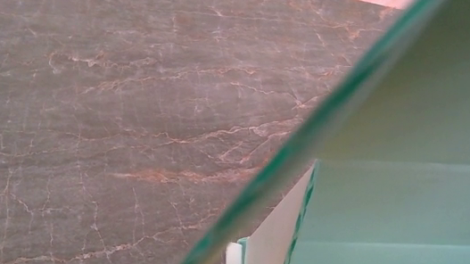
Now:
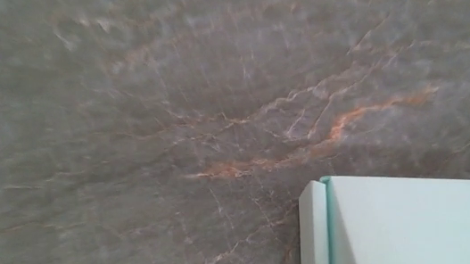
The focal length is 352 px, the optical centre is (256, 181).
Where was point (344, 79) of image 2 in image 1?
[285, 126]
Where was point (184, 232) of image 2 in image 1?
[93, 219]
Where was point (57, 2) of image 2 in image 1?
[60, 45]
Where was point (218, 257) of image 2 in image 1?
[119, 247]
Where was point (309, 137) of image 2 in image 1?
[241, 163]
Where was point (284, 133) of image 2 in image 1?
[219, 156]
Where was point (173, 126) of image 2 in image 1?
[118, 135]
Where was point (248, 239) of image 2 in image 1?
[155, 236]
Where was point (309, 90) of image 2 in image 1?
[251, 128]
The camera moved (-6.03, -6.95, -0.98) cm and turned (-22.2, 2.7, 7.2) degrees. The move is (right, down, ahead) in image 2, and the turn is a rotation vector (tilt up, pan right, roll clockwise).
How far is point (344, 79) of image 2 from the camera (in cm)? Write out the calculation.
In image 1: (285, 126)
Lens distortion: small
With the camera's turn undone = (285, 126) rotated by (22.2, -2.7, -7.2) degrees = (254, -33)
Shift in y = -33 - 79 = -112 px
Pixels from centre = -33 - 181 = -214 px
Depth = (focal length * move down - pixels from centre * move ahead) / shift = (352 * (-6.95) - (-214) * (-0.98)) / (-112) = (-2446.4 - 209.72) / (-112) = -2656.12 / (-112) = 23.7 cm
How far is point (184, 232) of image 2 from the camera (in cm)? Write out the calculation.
In image 1: (93, 219)
Lens distortion: small
With the camera's turn undone = (93, 219) rotated by (22.2, -2.7, -7.2) degrees = (66, 102)
Shift in y = 102 - 232 = -130 px
Pixels from centre = 102 - 181 = -79 px
Depth = (focal length * move down - pixels from centre * move ahead) / shift = (352 * (-6.95) - (-79) * (-0.98)) / (-130) = (-2446.4 - 77.42) / (-130) = -2523.82 / (-130) = 19.4 cm
